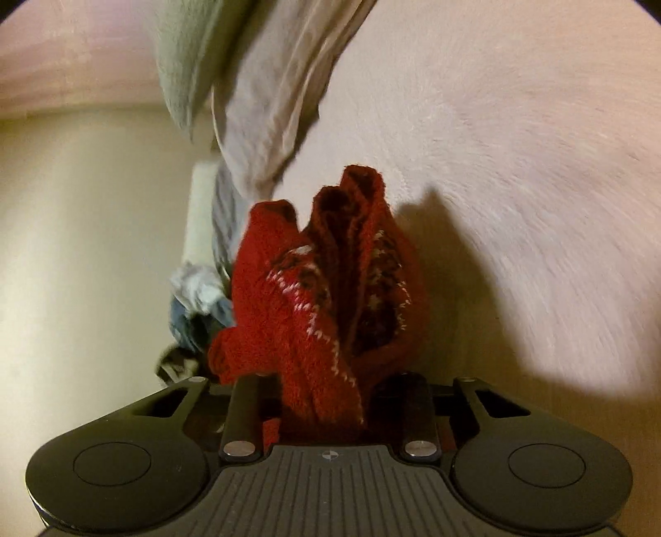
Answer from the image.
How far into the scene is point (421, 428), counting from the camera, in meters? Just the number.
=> 0.065
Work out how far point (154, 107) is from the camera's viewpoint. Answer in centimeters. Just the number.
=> 138.3
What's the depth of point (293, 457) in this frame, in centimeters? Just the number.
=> 5.7
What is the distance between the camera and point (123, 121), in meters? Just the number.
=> 1.361
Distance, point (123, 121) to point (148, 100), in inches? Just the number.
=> 8.4
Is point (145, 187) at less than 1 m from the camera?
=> No.
